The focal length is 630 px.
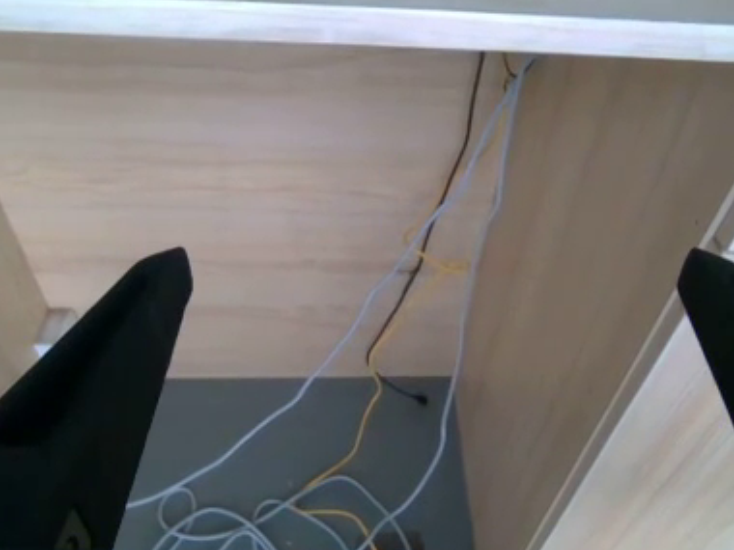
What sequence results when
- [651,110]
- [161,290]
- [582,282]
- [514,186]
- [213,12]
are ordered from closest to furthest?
[161,290] < [213,12] < [651,110] < [582,282] < [514,186]

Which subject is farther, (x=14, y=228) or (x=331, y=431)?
(x=331, y=431)

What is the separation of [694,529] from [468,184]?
20.29 inches

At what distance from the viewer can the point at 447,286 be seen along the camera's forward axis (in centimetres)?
107.2

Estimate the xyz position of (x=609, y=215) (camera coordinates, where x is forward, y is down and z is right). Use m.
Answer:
(0.562, -0.052, 0.214)

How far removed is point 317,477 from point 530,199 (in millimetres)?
621

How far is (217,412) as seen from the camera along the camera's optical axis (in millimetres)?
1194

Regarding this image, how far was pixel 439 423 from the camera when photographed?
1.18m

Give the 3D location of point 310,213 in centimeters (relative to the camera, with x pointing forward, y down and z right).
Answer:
(97.2, -9.0, -8.3)

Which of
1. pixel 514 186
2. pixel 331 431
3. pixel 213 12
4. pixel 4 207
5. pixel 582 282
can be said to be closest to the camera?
pixel 213 12

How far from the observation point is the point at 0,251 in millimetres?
952

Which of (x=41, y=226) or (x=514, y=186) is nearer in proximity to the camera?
(x=514, y=186)

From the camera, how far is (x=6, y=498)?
76mm

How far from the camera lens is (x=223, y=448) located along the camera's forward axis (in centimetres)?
114.6

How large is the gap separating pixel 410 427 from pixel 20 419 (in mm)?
1125

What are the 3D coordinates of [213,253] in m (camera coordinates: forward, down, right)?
(1.030, -0.032, -0.239)

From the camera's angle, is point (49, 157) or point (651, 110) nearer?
point (651, 110)

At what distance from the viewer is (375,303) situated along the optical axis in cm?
110.9

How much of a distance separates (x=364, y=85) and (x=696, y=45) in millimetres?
579

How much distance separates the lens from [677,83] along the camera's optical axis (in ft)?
1.49

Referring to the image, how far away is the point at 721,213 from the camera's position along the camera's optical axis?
39.6 centimetres

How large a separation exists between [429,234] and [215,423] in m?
0.53

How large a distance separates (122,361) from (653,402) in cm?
49.3
